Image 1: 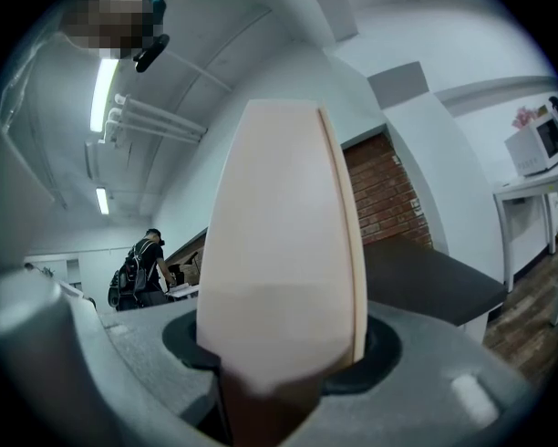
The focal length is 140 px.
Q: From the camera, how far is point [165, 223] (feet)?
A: Point [165, 223] sits about 8.7 feet away.
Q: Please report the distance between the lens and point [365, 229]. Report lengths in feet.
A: 2.8 feet from the camera.
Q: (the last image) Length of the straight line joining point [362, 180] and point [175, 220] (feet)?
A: Just about 9.7 feet.
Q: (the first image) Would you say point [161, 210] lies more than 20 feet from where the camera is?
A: No
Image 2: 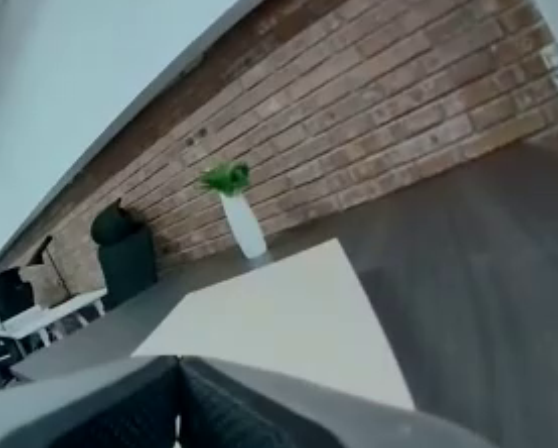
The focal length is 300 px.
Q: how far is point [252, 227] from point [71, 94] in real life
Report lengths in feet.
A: I get 3.6 feet.
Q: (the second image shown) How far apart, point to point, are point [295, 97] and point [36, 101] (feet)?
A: Roughly 4.7 feet in a straight line.
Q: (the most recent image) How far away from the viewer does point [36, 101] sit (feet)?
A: Point [36, 101] sits about 4.1 feet away.
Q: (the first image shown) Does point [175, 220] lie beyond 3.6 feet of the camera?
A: Yes
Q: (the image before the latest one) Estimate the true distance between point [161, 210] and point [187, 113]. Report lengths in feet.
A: That's roughly 8.1 feet.
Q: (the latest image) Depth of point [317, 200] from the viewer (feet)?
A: Its depth is about 3.3 feet.
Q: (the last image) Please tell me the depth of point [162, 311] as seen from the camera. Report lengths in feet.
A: It's 2.2 feet away.
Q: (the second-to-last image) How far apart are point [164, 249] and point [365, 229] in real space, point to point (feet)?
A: That's roughly 13.4 feet.
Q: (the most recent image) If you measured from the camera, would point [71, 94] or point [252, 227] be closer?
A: Point [252, 227], it seems.
